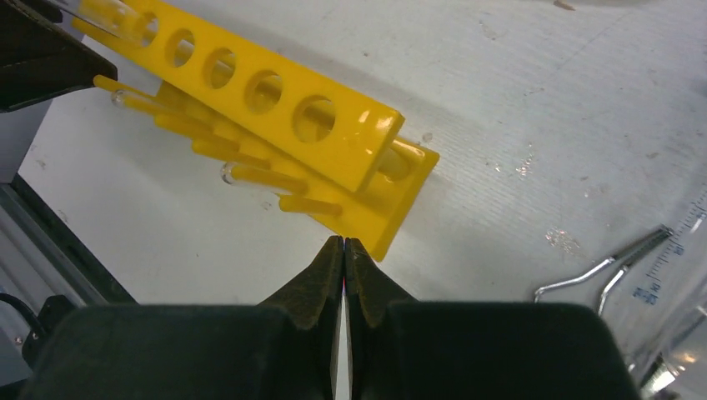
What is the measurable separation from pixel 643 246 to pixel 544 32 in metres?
0.133

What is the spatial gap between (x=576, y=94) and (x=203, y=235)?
10.88 inches

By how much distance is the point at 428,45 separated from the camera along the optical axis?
240 mm

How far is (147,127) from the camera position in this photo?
32.3cm

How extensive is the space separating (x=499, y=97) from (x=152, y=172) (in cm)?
28.5

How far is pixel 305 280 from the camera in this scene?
0.315 feet

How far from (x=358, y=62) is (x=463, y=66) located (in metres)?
0.073

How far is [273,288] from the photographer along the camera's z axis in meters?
0.264

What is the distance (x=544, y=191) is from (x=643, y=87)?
75 mm

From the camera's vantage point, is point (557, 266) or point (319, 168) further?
point (557, 266)

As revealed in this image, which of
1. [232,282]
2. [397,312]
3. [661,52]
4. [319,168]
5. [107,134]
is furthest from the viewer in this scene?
[107,134]

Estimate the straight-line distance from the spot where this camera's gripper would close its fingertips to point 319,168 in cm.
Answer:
3.4

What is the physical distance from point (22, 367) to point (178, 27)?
0.369m

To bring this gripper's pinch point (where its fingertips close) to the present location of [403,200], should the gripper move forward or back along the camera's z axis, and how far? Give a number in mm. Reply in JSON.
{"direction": "forward", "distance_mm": 69}

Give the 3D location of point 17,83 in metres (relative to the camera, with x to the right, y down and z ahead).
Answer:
(-0.188, -0.065, 0.202)

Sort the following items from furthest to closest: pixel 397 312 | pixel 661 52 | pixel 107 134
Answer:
1. pixel 107 134
2. pixel 661 52
3. pixel 397 312

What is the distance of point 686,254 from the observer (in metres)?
0.180

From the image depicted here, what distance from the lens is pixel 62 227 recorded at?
14.18 inches

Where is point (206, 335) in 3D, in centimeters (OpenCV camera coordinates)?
(-1.3, 1.2, 3.2)

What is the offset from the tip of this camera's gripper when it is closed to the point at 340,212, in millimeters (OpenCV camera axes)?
(-3, -10, 77)

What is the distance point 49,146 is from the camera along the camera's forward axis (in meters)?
0.371

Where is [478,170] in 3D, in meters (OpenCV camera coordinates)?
(0.078, -0.018, 0.222)

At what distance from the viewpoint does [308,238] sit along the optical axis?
258mm

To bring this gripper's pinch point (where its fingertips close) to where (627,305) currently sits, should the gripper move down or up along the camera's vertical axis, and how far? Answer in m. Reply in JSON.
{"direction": "down", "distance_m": 0.037}

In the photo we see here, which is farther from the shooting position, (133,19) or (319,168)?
(133,19)

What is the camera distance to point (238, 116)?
17.5 centimetres

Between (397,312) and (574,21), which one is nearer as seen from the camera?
(397,312)
